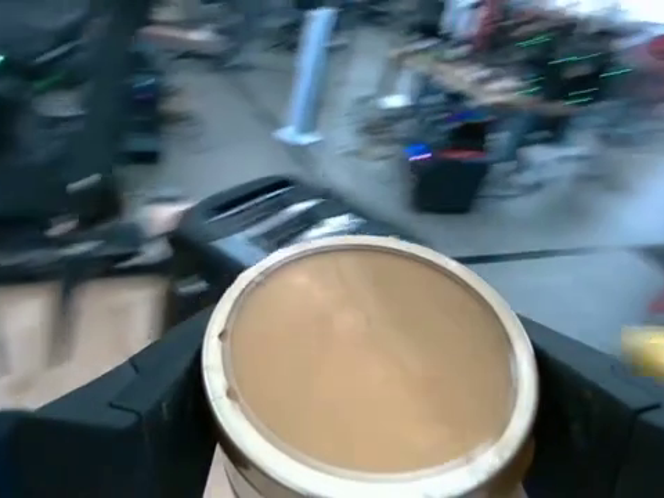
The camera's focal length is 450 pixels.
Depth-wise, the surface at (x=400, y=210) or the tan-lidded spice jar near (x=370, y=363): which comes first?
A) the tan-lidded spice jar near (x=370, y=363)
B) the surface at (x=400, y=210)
A)

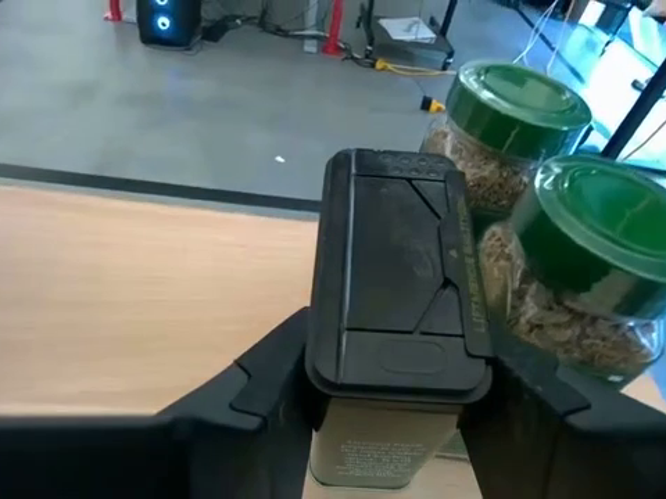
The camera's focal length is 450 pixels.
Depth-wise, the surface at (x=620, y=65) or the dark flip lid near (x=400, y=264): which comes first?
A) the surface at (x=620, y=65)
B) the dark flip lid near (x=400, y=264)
B)

